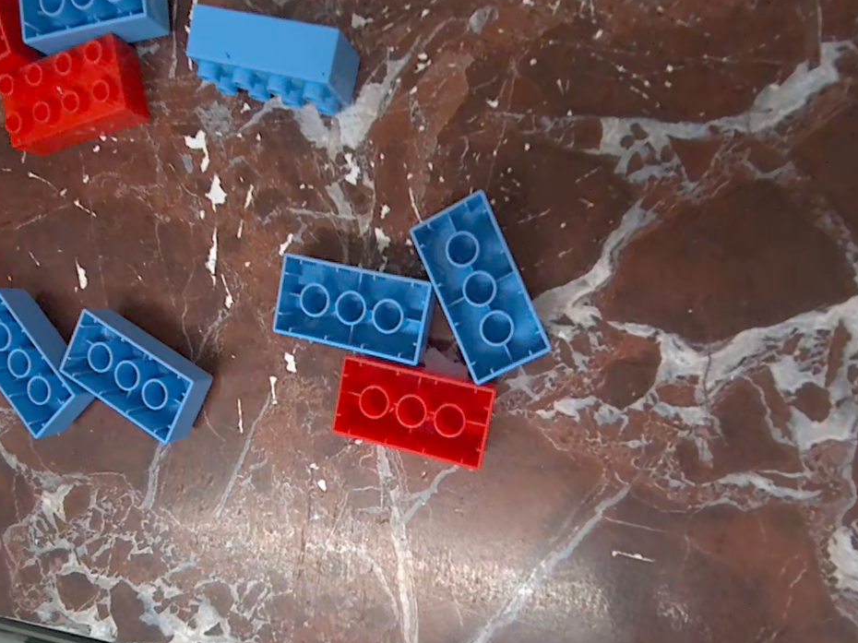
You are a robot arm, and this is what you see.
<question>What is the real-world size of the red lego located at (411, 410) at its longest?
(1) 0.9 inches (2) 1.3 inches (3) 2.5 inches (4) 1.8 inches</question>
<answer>3</answer>
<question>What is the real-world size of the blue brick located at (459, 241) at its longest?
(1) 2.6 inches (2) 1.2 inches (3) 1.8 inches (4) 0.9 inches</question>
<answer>1</answer>
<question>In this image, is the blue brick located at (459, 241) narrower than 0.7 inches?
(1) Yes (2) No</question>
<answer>2</answer>
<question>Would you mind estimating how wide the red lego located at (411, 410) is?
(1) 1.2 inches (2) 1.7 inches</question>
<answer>1</answer>
